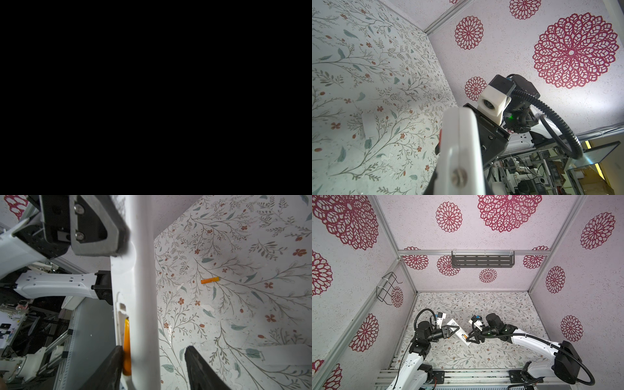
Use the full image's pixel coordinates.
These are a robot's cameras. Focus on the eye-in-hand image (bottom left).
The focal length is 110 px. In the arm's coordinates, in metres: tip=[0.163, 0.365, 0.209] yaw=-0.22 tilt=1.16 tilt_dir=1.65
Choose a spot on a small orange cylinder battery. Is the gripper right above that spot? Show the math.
Small orange cylinder battery: pixel (126, 338)
Spot straight below the gripper: (153, 351)
Error right in the picture ≈ -0.010 m
Error up in the picture ≈ 0.008 m
Picture right, in the arm's axes = (cos(yaw), sin(yaw)) = (cos(-0.22), sin(-0.22)) = (0.976, -0.218)
Picture up, in the arm's axes = (-sin(yaw), cos(yaw)) = (0.218, 0.976)
Move = error right · picture right + error up · picture up = -0.010 · (0.976, -0.218) + 0.008 · (0.218, 0.976) = (-0.008, 0.010) m
New position = tip + move = (0.163, 0.365) + (-0.008, 0.010) = (0.155, 0.375) m
Length of the move = √((-0.008)² + 0.010²) = 0.013 m
Lined up (within 0.02 m)? 0.013 < 0.02, so yes
